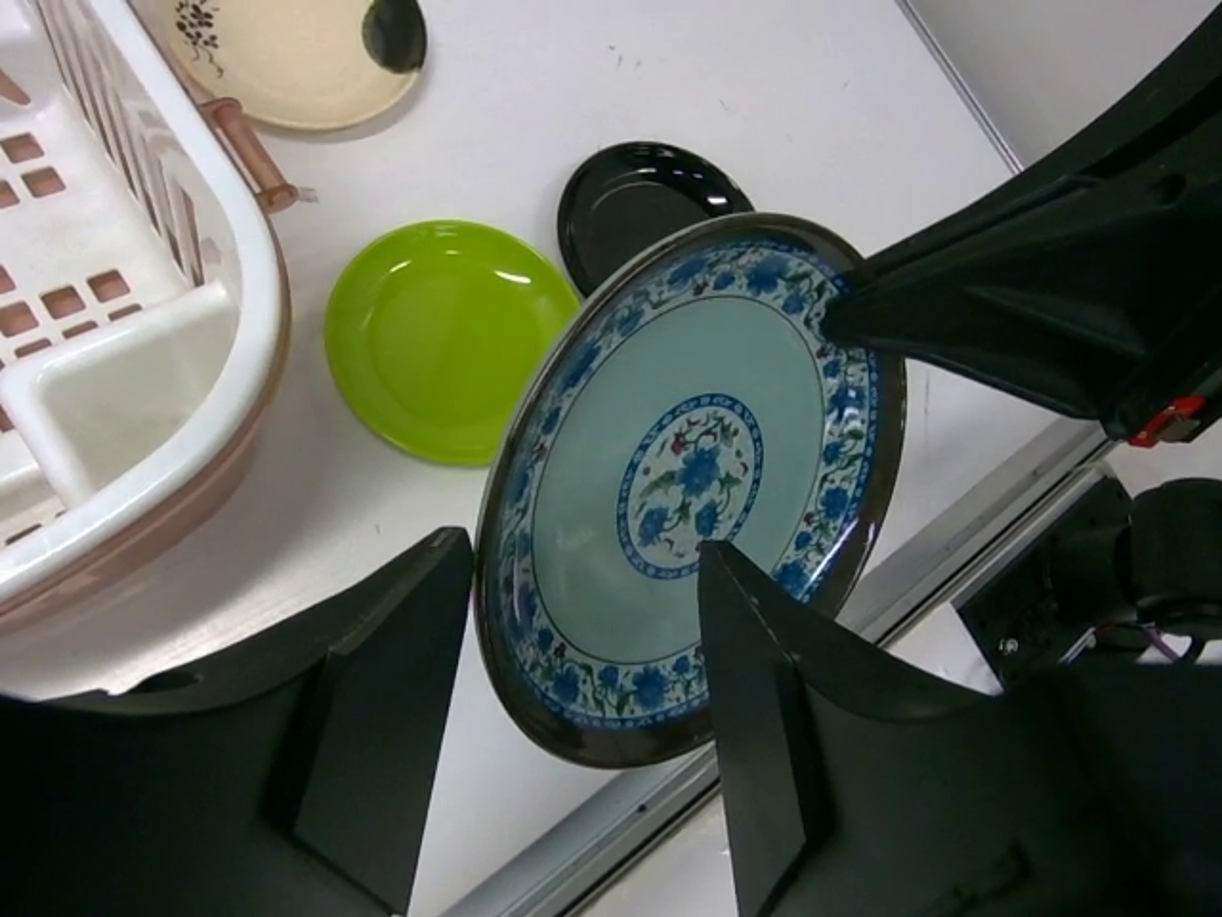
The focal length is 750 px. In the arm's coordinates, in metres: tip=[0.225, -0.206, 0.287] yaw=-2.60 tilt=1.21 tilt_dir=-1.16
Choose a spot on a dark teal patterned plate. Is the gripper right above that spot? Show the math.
Dark teal patterned plate: at (694, 415)
Going straight down, the gripper lands at: (544, 572)
Offset right in the image ≈ 0.037 m
Offset up in the image ≈ 0.043 m
Image right, in the arm's axes = (cos(yaw), sin(yaw)) = (cos(-2.60), sin(-2.60)) = (-0.857, -0.516)
Image up, in the arm's axes = (-sin(yaw), cos(yaw)) = (0.516, -0.857)
Move = offset right × image right + offset up × image up = 0.037 × (-0.857, -0.516) + 0.043 × (0.516, -0.857) = (-0.010, -0.056) m
New position = tip + move = (0.225, -0.206) + (-0.010, -0.056) = (0.215, -0.262) m
Length of the move = √((-0.010)² + (-0.056)²) = 0.057 m
Lined up (within 0.02 m)? 0.057 ≥ 0.02, so no
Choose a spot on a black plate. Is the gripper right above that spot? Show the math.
Black plate: at (638, 191)
Going straight down, the gripper lands at: (544, 572)
Offset right in the image ≈ 0.110 m
Offset up in the image ≈ 0.301 m
Image right, in the arm's axes = (cos(yaw), sin(yaw)) = (cos(-2.60), sin(-2.60)) = (-0.857, -0.516)
Image up, in the arm's axes = (-sin(yaw), cos(yaw)) = (0.516, -0.857)
Move = offset right × image right + offset up × image up = 0.110 × (-0.857, -0.516) + 0.301 × (0.516, -0.857) = (0.061, -0.315) m
New position = tip + move = (0.225, -0.206) + (0.061, -0.315) = (0.286, -0.521) m
Length of the move = √(0.061² + (-0.315)²) = 0.321 m
Lined up (within 0.02 m)? 0.321 ≥ 0.02, so no
